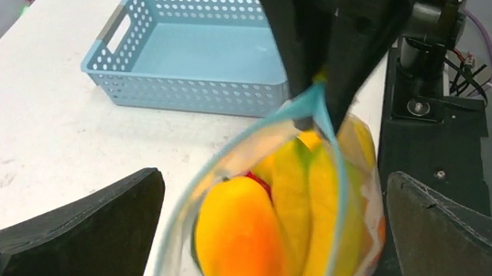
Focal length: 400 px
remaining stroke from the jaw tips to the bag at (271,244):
0.013 meters
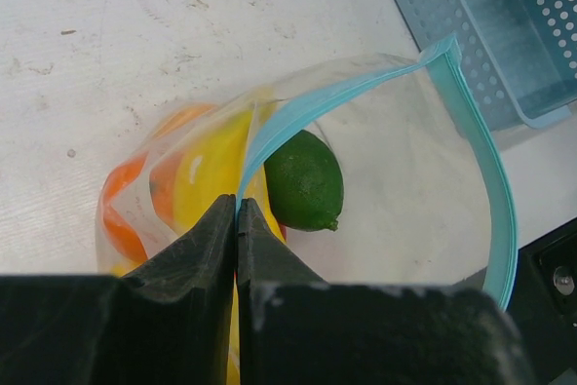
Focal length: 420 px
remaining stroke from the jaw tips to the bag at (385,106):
0.246 meters
